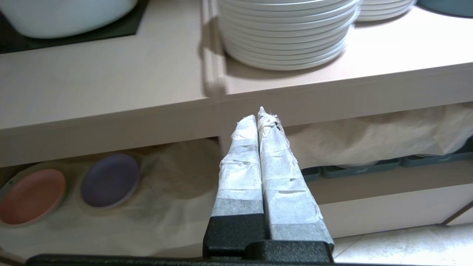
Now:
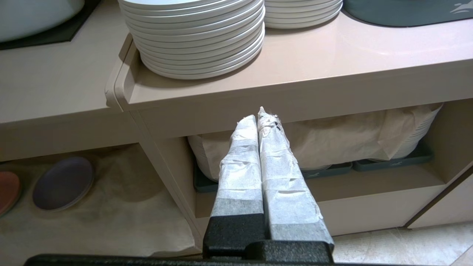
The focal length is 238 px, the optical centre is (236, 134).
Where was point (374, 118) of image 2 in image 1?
[433, 112]
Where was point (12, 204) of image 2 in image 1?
[60, 201]
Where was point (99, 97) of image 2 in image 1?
[193, 88]
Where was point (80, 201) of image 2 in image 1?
[129, 198]
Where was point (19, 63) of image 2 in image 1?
[91, 56]
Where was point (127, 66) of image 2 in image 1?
[220, 57]
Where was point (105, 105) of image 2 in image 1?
[203, 96]
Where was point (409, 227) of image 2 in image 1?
[448, 224]
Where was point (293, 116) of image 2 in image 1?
[381, 108]
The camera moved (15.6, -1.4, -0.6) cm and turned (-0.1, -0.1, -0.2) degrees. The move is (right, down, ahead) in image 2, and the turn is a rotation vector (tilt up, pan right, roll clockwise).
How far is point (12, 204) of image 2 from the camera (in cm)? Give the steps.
Same point in image 1: (60, 201)
Lens distortion: small
With the camera's turn undone = (60, 201) rotated by (0.1, 0.1, 0.2) degrees = (60, 200)
Parallax in x = 60 - 12 = 48 px
Pixels from centre = 60 - 236 = -176 px
Depth = (focal length * move right - pixels from centre * move ahead) / parallax = (238 * 15.6 - (-176) * (-0.6)) / 48 = (3712.8 - 105.6) / 48 = 3607.2 / 48 = 75.1 cm
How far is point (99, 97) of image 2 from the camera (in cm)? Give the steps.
Same point in image 1: (193, 88)
Lens distortion: small
With the camera's turn undone = (193, 88) rotated by (0.1, 0.1, 0.2) degrees = (194, 87)
Parallax in x = 194 - 99 = 95 px
Pixels from centre = 194 - 236 = -42 px
Depth = (focal length * move right - pixels from centre * move ahead) / parallax = (238 * 15.6 - (-42) * (-0.6)) / 95 = (3712.8 - 25.2) / 95 = 3687.6 / 95 = 38.8 cm
